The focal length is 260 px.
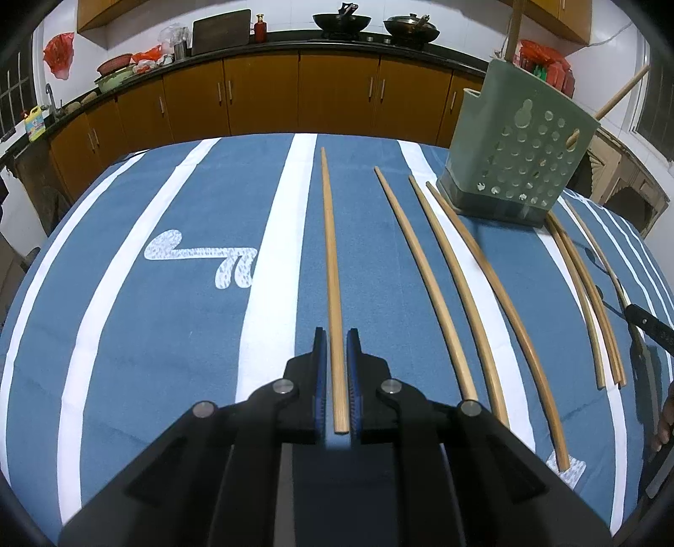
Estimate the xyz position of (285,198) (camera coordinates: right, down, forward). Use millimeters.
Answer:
(-42, -63, 205)

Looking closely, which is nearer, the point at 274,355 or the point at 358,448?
the point at 358,448

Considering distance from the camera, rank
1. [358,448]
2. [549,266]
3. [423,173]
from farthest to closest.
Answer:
[423,173] → [549,266] → [358,448]

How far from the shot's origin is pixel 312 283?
0.152 metres

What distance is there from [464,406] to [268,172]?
0.241 meters

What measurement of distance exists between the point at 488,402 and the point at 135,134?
6.134 feet

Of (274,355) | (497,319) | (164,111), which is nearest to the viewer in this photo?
(274,355)

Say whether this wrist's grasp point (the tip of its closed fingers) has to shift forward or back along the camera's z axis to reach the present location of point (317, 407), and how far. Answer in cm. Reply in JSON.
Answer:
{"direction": "back", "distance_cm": 6.1}

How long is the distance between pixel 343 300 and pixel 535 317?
0.140 meters

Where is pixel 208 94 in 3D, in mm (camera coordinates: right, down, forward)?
(-660, -930, 970)

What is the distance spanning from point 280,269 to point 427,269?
0.094 m

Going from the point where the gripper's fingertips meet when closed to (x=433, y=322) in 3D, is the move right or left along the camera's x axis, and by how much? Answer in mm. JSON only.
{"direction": "right", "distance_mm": 56}

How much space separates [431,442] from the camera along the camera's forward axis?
52 millimetres

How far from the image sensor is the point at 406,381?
117 millimetres

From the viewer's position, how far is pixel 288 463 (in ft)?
0.293

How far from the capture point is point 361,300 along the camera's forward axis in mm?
147

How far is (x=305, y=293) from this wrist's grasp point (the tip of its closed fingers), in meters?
0.034

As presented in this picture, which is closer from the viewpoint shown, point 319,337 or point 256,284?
point 319,337

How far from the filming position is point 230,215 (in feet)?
0.619

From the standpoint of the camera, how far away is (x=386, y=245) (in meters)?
0.177

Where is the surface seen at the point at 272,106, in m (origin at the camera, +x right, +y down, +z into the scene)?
(-0.324, -0.850, 1.083)

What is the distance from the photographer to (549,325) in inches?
5.50

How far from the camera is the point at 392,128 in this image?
119.5cm

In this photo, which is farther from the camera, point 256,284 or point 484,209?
point 484,209

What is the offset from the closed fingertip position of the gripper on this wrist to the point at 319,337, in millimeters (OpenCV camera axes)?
(-7, -6, -15)

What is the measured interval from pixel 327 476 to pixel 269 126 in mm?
1432

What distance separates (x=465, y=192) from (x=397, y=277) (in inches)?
4.29
